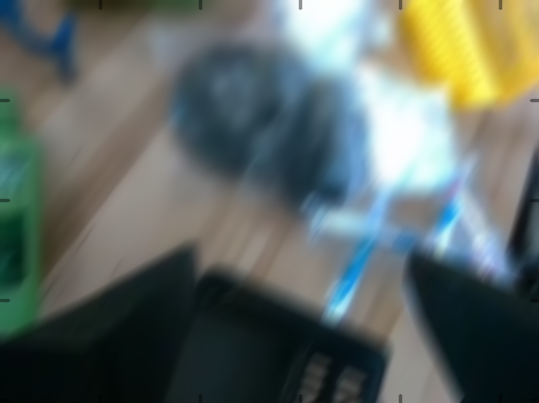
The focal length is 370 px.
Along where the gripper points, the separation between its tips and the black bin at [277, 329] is 7 cm.
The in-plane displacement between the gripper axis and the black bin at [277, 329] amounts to 1 cm left and 8 cm down.
